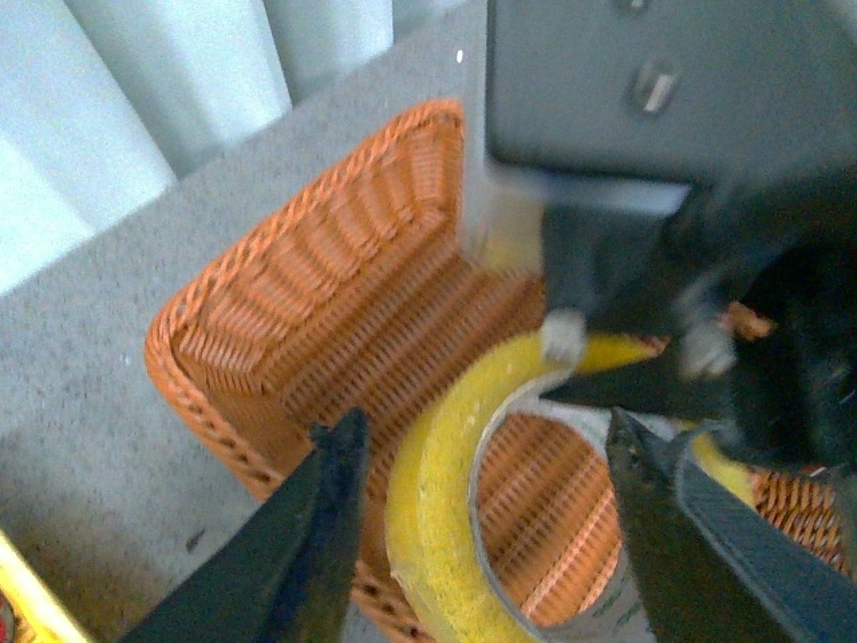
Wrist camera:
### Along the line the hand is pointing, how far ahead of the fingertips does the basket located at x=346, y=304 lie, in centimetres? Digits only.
20.5

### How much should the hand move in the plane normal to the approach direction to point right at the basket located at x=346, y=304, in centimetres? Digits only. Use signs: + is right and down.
[-5.9, 8.0]

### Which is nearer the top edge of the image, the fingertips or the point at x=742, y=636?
the fingertips

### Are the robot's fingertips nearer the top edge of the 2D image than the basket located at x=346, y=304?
no

